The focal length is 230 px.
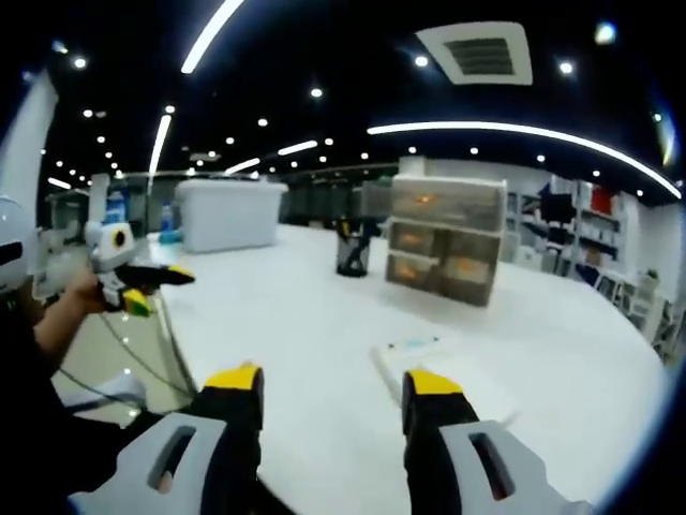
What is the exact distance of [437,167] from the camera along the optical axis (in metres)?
4.74

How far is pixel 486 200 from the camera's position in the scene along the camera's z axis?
1.024 ft

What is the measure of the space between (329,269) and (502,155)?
17.540 ft

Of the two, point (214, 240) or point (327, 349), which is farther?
point (214, 240)

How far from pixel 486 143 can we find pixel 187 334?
5.38m

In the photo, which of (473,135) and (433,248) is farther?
(473,135)

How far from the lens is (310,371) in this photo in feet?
0.66

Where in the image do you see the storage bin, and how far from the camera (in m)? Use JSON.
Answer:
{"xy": [228, 215], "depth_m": 0.691}

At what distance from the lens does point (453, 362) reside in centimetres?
19.2

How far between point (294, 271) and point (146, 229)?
701.8cm

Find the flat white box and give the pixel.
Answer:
(429,365)

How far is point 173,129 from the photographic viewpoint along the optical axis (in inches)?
126.88

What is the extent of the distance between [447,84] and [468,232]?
311.0cm

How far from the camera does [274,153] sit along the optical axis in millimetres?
5384

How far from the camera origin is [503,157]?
3608 mm

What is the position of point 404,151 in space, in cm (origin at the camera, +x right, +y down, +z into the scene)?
(165.5, -276.4, 488.0)

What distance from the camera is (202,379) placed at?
0.16 meters

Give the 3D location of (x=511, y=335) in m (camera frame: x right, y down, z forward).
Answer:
(0.266, 0.106, 0.258)

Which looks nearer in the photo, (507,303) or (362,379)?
(362,379)
